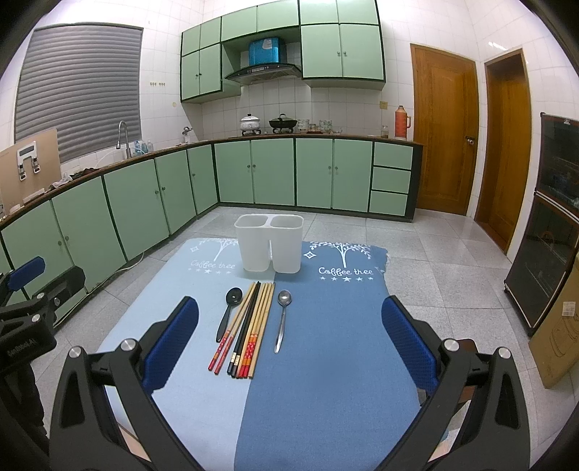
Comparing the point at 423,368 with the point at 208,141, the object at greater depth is the point at 208,141.
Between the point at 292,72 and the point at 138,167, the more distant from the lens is the point at 292,72.
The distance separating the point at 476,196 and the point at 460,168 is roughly 0.41 m.
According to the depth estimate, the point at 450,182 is 2.11 m from the camera.
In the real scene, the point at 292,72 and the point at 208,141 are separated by 1.19 m, point to point.
